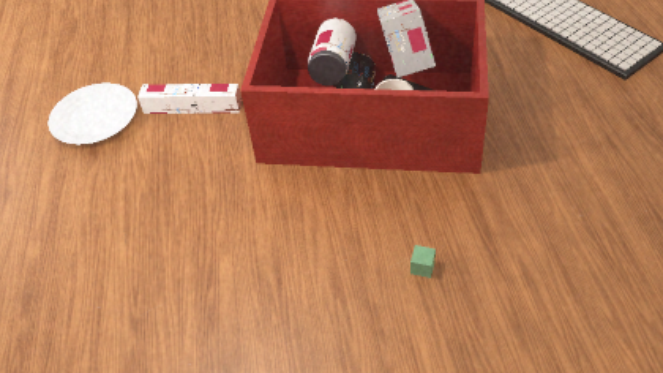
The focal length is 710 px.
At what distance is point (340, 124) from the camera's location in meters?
1.12

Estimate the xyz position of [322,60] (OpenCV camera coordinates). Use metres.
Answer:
(-0.015, -0.212, 1.176)

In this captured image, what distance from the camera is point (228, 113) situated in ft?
4.30

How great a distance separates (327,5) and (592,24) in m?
0.54

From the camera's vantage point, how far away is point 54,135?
4.215 ft

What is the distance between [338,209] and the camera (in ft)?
3.77

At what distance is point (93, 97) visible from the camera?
1.36 m

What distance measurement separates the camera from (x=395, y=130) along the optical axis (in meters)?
1.12

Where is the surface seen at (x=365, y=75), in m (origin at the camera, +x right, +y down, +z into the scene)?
(0.060, -0.200, 1.251)

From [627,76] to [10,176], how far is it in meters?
1.12

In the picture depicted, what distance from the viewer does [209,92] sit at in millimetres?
1288

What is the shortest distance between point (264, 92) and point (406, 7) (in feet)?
0.91

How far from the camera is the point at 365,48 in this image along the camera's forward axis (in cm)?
131.4
